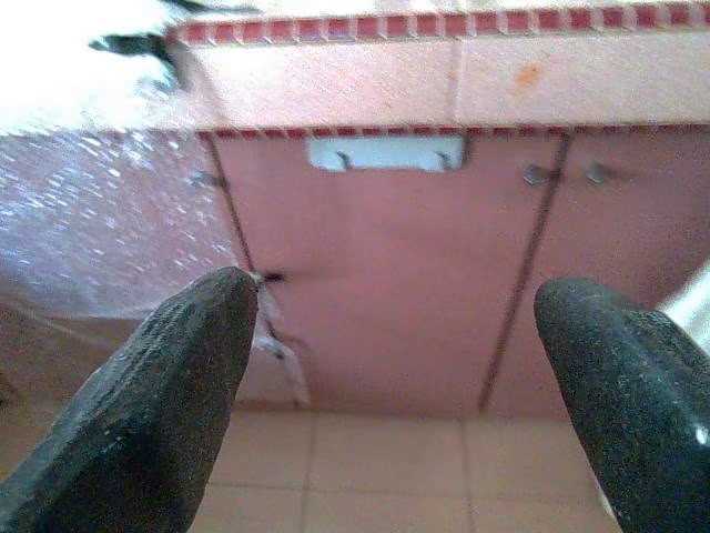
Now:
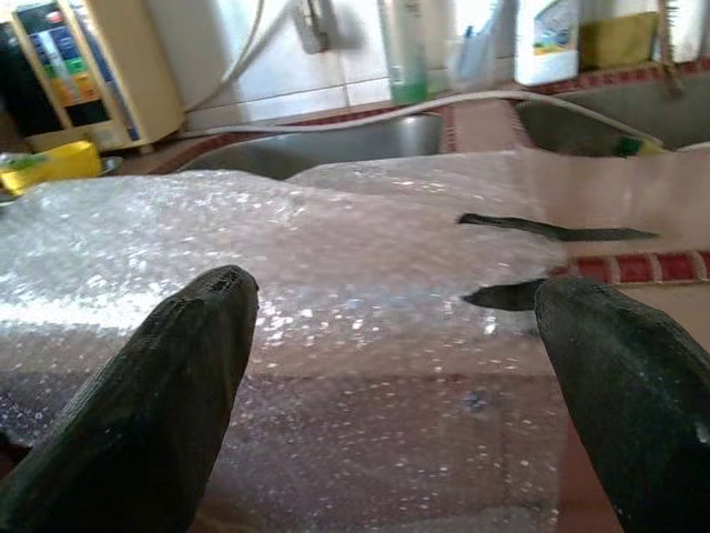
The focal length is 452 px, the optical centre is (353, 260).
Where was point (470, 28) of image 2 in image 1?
out of view
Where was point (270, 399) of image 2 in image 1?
out of view
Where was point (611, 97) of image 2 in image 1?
out of view
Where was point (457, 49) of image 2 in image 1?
out of view
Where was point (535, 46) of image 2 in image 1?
out of view
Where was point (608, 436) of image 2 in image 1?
on the gripper
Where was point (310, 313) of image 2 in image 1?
out of view
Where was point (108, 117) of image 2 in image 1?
out of view
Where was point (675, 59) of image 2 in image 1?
out of view
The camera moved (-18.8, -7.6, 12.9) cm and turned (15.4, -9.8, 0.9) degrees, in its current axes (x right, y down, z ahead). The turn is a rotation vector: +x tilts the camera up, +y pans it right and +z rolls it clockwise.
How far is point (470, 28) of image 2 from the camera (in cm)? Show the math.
Same point in image 1: out of view, so can't triangulate
Depth: about 63.2 cm
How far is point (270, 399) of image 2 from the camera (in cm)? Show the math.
Same point in image 1: out of view, so can't triangulate
Depth: about 31.5 cm
